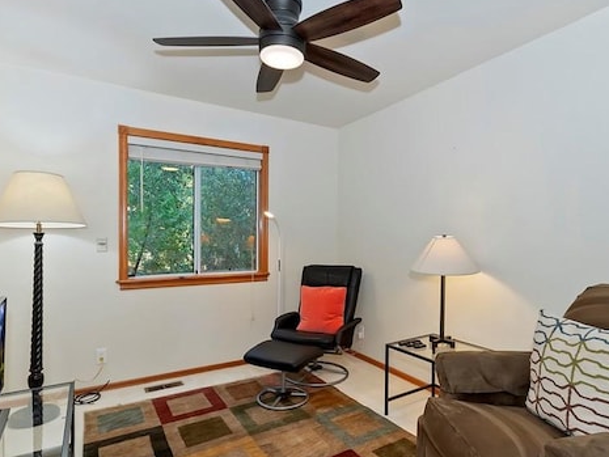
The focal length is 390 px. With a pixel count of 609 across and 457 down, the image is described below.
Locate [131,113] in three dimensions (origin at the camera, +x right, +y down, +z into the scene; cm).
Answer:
(-142, -95, 339)

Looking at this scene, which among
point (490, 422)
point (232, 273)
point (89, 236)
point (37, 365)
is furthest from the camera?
point (232, 273)

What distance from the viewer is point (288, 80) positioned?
3.14 meters

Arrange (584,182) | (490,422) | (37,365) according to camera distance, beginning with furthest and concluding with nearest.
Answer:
(37,365) → (584,182) → (490,422)

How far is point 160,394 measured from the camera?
122 inches

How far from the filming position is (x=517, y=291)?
2.43m

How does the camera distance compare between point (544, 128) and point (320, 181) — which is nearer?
point (544, 128)

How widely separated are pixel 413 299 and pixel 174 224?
223 cm

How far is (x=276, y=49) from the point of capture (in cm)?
185

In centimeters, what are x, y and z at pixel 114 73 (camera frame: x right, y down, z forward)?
(-142, -116, 311)

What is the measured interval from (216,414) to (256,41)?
2.38 metres

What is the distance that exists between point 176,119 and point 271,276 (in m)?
1.71

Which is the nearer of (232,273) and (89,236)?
(89,236)

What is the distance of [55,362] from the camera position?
309 centimetres

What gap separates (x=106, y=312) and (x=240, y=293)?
44.4 inches

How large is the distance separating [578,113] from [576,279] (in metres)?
0.96

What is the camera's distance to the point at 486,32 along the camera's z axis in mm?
2301

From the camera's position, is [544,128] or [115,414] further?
[115,414]

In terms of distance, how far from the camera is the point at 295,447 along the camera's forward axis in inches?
89.4

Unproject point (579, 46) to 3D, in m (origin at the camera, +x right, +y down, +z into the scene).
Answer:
(1.57, -1.04, 2.13)

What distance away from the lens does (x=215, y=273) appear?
3753 mm

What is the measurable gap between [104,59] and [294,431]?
9.34 feet

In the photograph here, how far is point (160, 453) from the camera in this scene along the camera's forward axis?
226 centimetres
